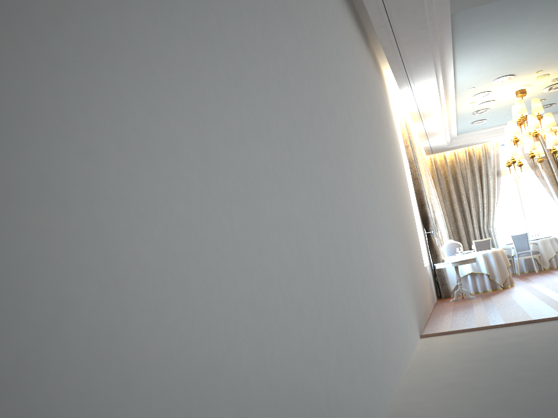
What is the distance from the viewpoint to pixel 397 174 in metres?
8.99

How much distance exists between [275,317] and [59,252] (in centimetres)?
123

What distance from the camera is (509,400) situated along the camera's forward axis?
3.78m

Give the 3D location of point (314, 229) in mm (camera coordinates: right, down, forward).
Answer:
(191, 112, 3107)

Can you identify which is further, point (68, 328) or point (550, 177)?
point (550, 177)

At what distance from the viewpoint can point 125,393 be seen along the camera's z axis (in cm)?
123

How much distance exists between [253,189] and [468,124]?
583 inches

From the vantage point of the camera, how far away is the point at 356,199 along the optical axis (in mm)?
4675

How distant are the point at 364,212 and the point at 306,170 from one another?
6.04 ft

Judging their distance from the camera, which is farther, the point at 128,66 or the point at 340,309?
the point at 340,309

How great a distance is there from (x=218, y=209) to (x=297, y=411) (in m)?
0.91

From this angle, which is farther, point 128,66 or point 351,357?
point 351,357

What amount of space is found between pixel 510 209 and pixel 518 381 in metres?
21.2

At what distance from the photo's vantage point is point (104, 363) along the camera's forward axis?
46.6 inches

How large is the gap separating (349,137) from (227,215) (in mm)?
3172

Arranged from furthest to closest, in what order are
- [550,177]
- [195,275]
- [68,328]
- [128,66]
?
1. [550,177]
2. [195,275]
3. [128,66]
4. [68,328]

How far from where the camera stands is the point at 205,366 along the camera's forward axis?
160cm

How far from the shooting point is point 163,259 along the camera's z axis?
4.92ft

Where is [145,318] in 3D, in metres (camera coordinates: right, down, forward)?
(-0.32, 0.26, 1.36)

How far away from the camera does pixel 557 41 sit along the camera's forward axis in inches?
400

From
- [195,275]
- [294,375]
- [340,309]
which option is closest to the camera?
[195,275]

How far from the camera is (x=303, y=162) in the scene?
3195 mm

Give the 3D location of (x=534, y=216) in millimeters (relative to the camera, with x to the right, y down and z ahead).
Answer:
(10586, 319, 23523)
